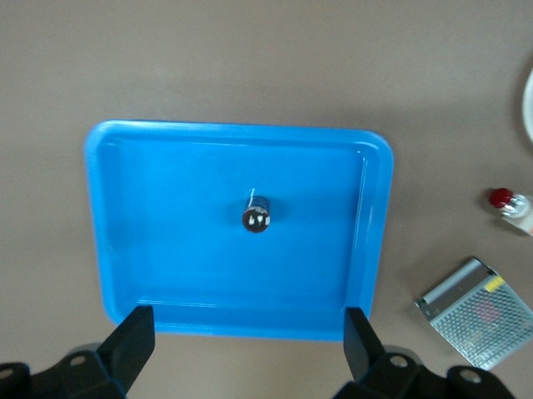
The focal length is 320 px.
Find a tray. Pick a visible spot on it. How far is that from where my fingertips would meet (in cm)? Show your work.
Where the fingertips would meet: at (248, 324), depth ≈ 16.4 cm
Tray: at (236, 130), depth ≈ 33.5 cm
Ahead = object depth − fingertip depth = 33.5 − 16.4 = 17.1 cm
Right of the fingertips ≈ -2.3 cm
Down from the fingertips ≈ -13.8 cm
Total distance = √(ahead² + right² + down²) = √(17.1² + (-2.3)² + (-13.8)²) = 22.1 cm
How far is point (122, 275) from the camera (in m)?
0.406
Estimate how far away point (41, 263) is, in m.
0.416
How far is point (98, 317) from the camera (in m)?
0.439
